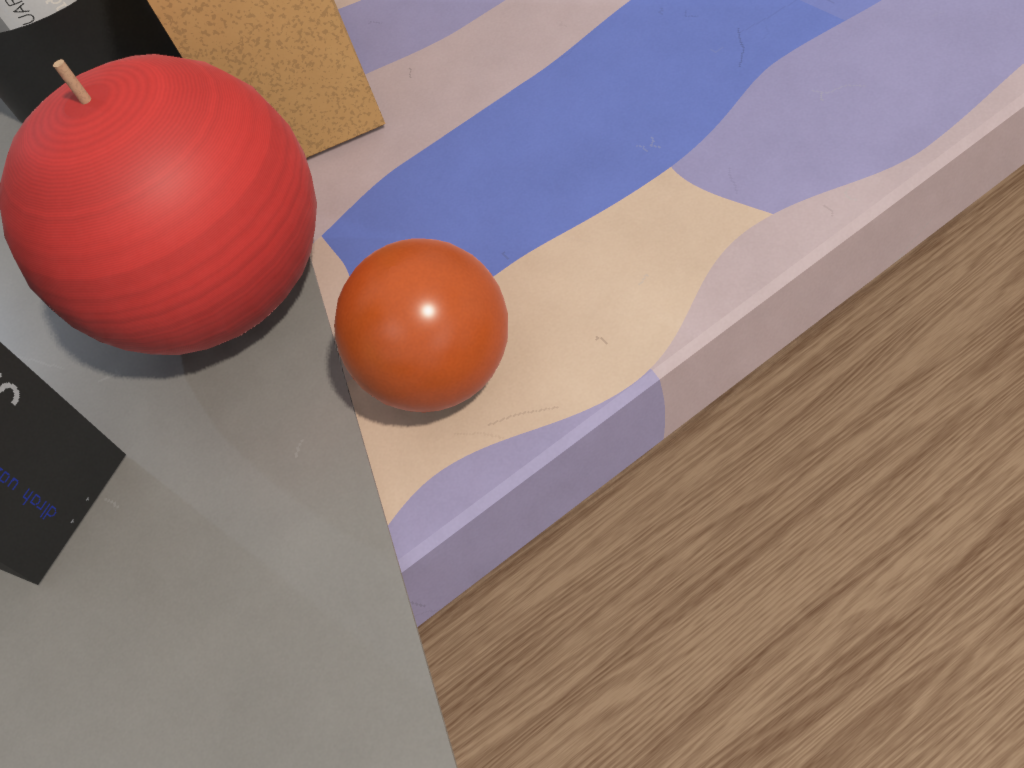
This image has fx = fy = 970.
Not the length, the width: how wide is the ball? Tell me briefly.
The span of the ball from edge to edge is 3.8 cm.
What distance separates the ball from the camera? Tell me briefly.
The ball sits 20.3 cm from the camera.
